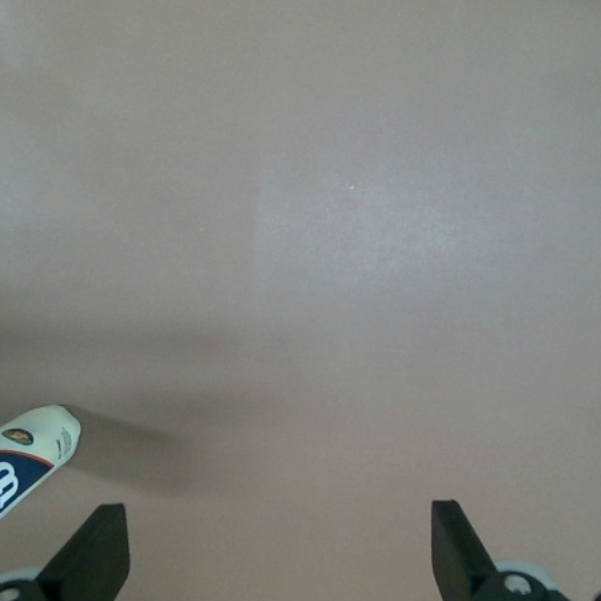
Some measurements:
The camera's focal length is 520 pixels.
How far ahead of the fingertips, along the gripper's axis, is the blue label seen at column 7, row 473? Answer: 312 mm
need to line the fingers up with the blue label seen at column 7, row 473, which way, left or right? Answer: Left
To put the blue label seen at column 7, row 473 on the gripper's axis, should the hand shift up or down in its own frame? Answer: Down
